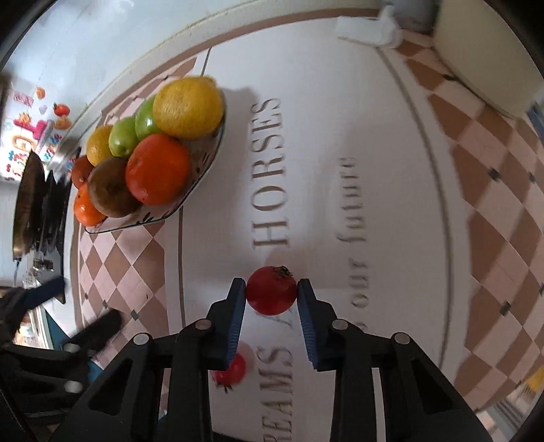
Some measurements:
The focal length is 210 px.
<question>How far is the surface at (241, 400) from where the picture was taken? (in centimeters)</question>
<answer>about 14.4 centimeters</answer>
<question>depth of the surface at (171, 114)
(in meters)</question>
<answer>about 0.120 meters</answer>
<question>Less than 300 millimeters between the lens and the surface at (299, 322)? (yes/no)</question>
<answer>yes</answer>
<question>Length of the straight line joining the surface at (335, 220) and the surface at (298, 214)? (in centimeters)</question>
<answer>about 2.8 centimeters</answer>
